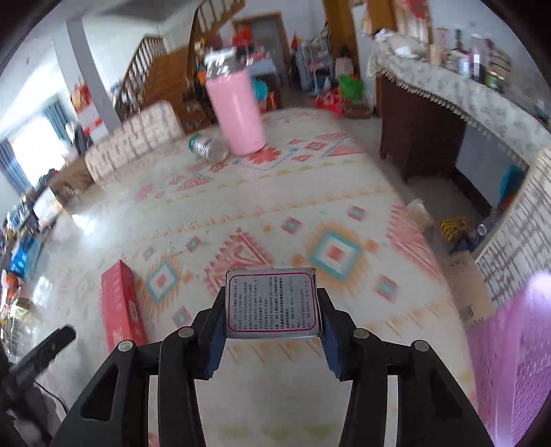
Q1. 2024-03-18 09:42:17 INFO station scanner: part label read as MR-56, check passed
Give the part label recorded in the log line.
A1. MR-56

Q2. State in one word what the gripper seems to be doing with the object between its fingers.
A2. Grasping

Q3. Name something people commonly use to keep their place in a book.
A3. A bookmark

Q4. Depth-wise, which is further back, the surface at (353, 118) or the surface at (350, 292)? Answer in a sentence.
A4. In terms of distance to the camera, between the surface at (353, 118) and the surface at (350, 292) the larger belongs to the surface at (353, 118).

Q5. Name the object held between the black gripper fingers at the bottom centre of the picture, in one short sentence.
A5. It is a small silvery metal can or tin.

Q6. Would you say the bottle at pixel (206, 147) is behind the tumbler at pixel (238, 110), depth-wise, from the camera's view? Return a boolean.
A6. true

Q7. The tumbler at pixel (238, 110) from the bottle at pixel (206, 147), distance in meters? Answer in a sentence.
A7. Going straight from the tumbler at pixel (238, 110) to the bottle at pixel (206, 147) covers 0.090 m.

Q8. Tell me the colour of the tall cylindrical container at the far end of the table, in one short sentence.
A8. The tall container is pink.

